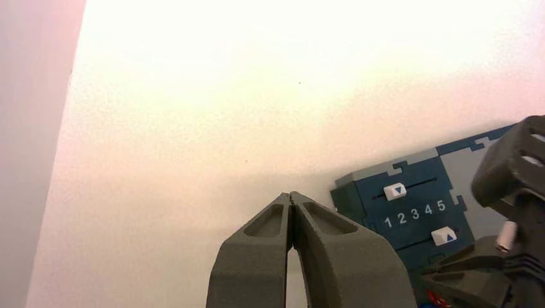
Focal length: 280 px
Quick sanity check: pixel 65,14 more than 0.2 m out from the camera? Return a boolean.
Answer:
True
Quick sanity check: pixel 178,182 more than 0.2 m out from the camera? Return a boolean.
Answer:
True
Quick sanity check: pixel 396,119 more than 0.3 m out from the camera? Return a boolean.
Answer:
True
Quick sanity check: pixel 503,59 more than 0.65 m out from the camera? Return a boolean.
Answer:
False
